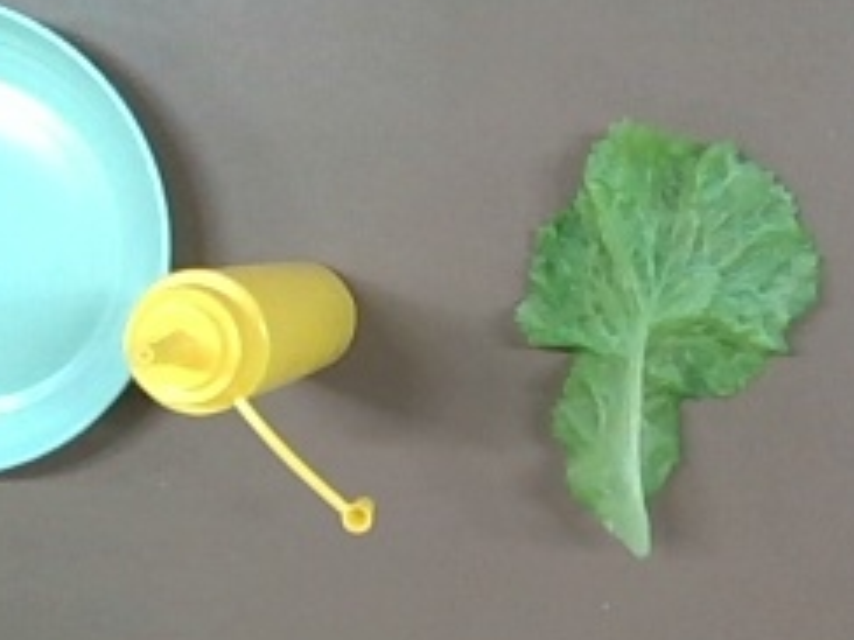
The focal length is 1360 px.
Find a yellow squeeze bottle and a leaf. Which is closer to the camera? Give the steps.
Yellow squeeze bottle: pixel (215, 333), depth ≈ 42.5 cm
Leaf: pixel (673, 274), depth ≈ 55.3 cm
Compare the depths: 42.5 < 55.3
Closer: yellow squeeze bottle
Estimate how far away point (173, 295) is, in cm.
42.5
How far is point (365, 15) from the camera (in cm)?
56.2
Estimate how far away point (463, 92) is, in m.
0.56
